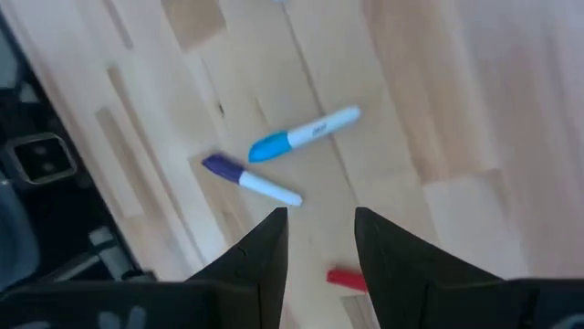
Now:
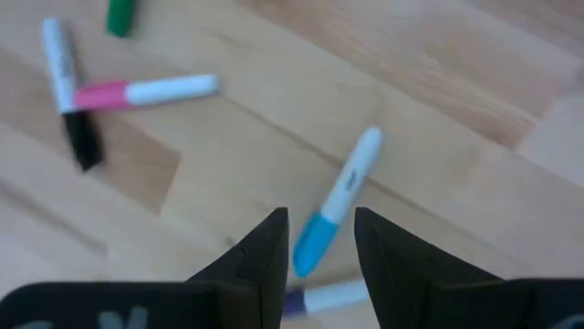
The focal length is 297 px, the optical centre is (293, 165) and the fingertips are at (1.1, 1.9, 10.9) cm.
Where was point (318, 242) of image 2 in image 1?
[275, 149]
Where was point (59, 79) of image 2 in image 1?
out of view
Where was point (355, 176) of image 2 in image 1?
[323, 128]
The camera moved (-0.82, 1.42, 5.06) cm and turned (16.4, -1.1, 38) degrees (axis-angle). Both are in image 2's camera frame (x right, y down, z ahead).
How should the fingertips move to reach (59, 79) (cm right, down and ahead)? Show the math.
Match in image 1: out of view, so can't triangulate
Estimated depth ≈ 16.9 cm
Right of the camera ≈ -13.5 cm
Down from the camera ≈ -4.9 cm
Offset = (right, down, depth) - fingertips = (-13.5, -4.9, 16.9) - (1.1, 1.9, 10.9) = (-14.6, -6.8, 6.0) cm
Is that point where the fingertips would close? no
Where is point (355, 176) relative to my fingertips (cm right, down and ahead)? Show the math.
Match in image 1: (323, 128)
Lens distortion: small
With the camera's turn undone = (323, 128) rotated by (-16.4, 1.1, -38) degrees = (326, 195)
Parallax in x = 326 - 355 = -29 px
Pixels from centre = 326 - 293 = 33 px
Depth = (focal length * move right - pixels from centre * move ahead) / parallax = (297 * (-0.82) - 33 * 5.06) / (-29) = (-243.54 - 166.98) / (-29) = -410.52 / (-29) = 14.2 cm
Right of the camera = (x - centre x) * depth / focal length = (355 - 293) * 14.2 / 297 = 3.0 cm
Down from the camera = (y - centre y) * depth / focal length = (176 - 165) * 14.2 / 297 = 0.5 cm
Offset = (right, down, depth) - fingertips = (3.0, 0.5, 14.2) - (1.1, 1.9, 10.9) = (1.9, -1.4, 3.3) cm
Is that point where the fingertips would close? no
